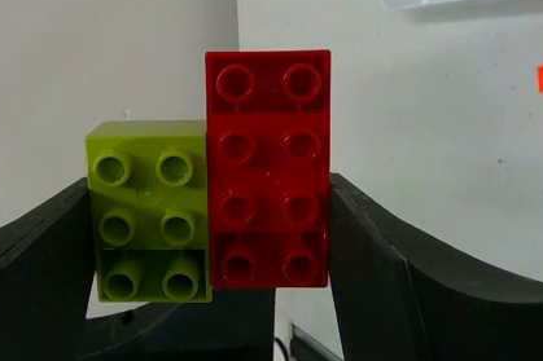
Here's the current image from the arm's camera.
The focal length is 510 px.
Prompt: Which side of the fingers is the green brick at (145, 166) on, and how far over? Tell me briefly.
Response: Probably 0.6 in left.

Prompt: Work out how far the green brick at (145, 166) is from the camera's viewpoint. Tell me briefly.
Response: The camera is 5.1 in from the green brick at (145, 166).

